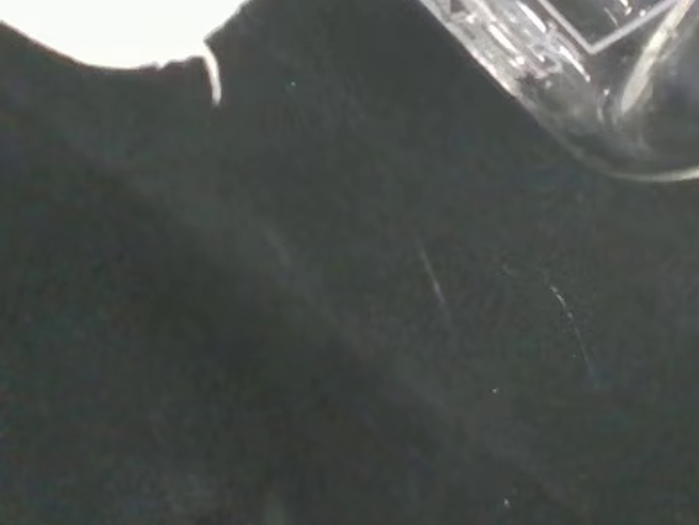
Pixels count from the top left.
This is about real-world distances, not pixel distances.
The estimated distance from the spot at pixel [366, 65] to the spot at pixel [487, 374] is 3.1 inches.
In this image, the depth of the spot at pixel [375, 424] is roughly 9.8 inches.
The distance between the lens and the spot at pixel [47, 379] is 8.7 inches.
A string stretched from the spot at pixel [526, 204] to the spot at pixel [435, 113] would measure 1.3 inches.
The spot at pixel [116, 197] is at a depth of 9.0 inches.
The direct distance between the spot at pixel [47, 379] and the spot at pixel [116, 197] works out to 1.6 inches.
